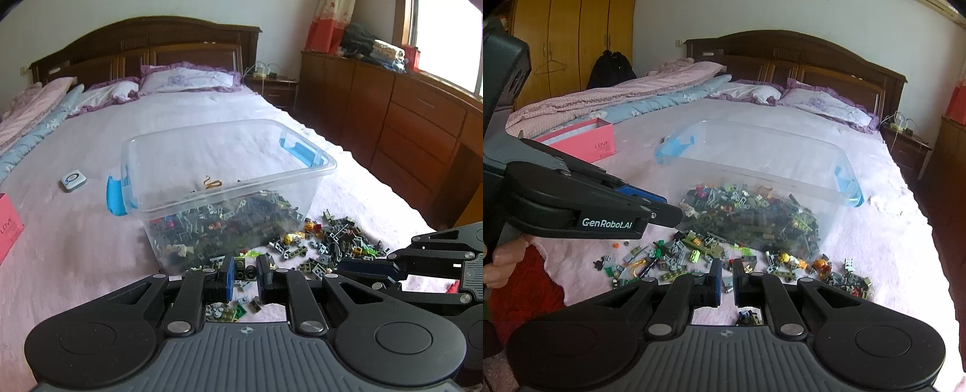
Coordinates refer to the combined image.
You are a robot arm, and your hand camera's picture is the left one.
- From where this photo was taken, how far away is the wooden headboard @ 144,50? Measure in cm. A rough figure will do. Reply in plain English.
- From where the picture was taken, the wooden headboard @ 144,50 is about 134 cm away.
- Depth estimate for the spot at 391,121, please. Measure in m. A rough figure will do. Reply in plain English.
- The spot at 391,121 appears at a camera distance of 1.10 m.
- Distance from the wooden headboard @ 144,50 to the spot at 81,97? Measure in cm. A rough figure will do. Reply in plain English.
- The real-world distance between the spot at 81,97 and the wooden headboard @ 144,50 is approximately 62 cm.
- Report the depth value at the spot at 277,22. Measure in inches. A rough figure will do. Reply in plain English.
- The spot at 277,22 is at a depth of 60 in.
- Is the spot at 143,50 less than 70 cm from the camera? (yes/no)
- No
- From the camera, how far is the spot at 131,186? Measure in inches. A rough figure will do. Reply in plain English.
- The z-distance from the camera to the spot at 131,186 is 9 in.
